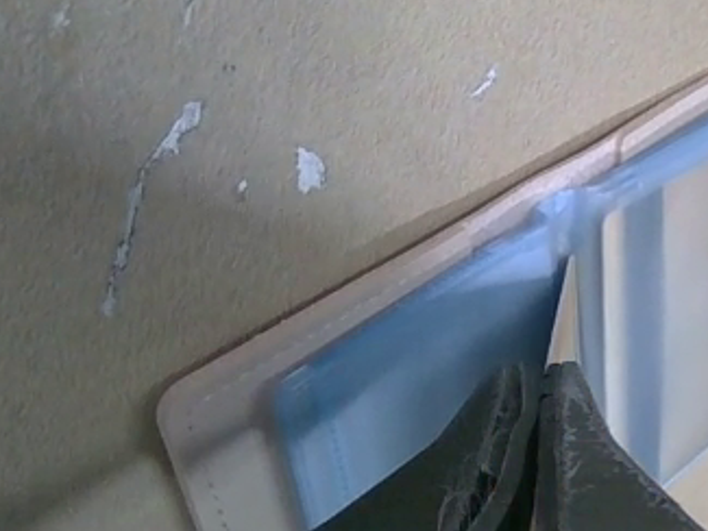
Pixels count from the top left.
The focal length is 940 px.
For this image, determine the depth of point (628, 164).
~19.0 cm.
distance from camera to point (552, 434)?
~10.6 cm.
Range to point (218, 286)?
~14.4 cm.
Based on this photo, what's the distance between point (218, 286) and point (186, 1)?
~4.1 cm.
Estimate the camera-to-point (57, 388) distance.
~13.5 cm.
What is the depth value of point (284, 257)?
~14.9 cm.
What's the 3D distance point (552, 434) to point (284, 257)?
~5.8 cm.
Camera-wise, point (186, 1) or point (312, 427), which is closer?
Point (186, 1).
